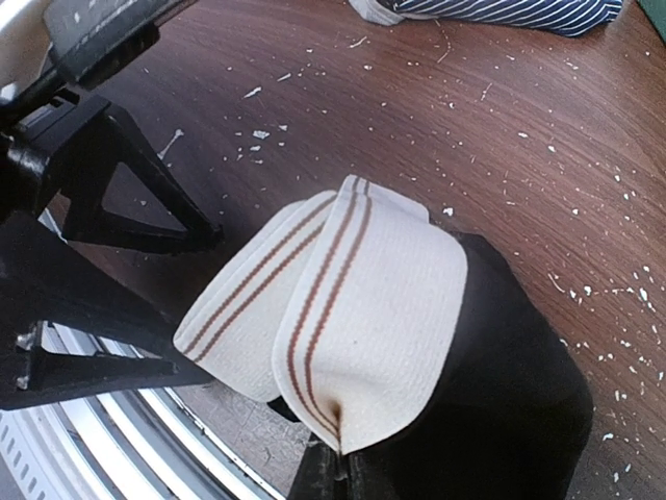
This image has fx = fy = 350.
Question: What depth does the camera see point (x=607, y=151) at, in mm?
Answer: roughly 168 mm

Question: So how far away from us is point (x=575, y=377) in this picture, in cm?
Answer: roughly 13.1 cm

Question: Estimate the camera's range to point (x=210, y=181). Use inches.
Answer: roughly 7.4 in

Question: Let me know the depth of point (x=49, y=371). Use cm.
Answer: roughly 7.9 cm

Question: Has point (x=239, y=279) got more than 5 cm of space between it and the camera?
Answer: yes

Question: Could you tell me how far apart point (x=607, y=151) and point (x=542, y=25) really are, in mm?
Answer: roughly 112 mm

